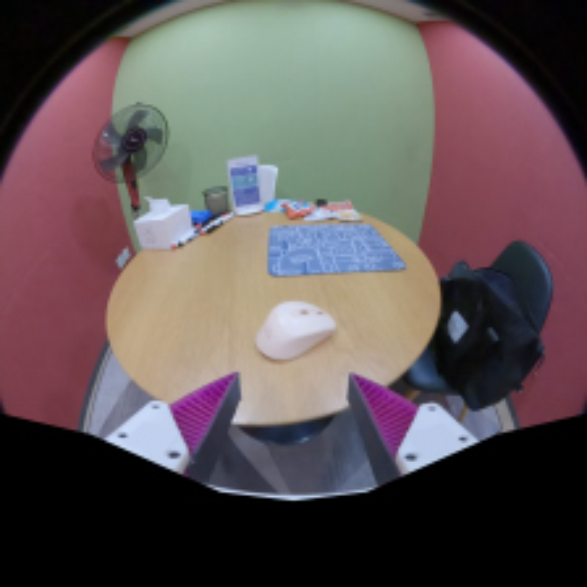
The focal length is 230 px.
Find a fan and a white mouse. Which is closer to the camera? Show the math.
Fan: pixel (132, 142), depth ~ 67.5 cm
White mouse: pixel (289, 328), depth ~ 28.5 cm
Comparison: 28.5 < 67.5
Answer: white mouse
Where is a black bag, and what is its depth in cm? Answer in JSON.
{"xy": [486, 344], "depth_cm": 38.7}
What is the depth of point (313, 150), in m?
1.297
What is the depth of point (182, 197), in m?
1.379
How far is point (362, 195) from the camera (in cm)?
151.7
